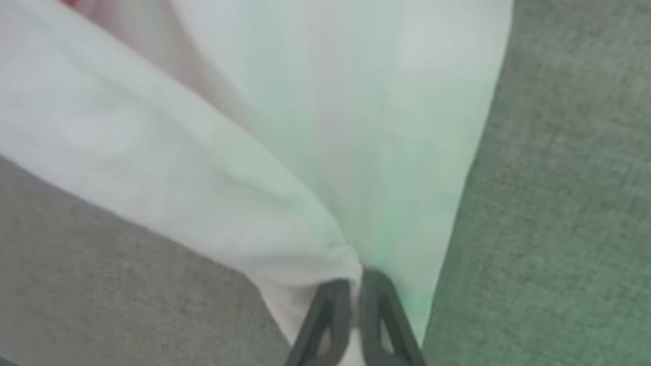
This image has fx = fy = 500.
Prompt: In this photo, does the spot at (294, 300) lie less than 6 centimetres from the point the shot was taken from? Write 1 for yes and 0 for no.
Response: 0

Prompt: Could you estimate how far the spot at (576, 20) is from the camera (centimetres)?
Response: 8.0 centimetres.

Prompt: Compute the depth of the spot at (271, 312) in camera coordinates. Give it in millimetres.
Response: 107 millimetres.

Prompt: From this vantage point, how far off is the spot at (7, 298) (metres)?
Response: 0.134 metres.

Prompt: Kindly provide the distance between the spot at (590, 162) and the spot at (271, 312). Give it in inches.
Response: 2.7 inches.

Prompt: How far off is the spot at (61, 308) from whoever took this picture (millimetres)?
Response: 129 millimetres.

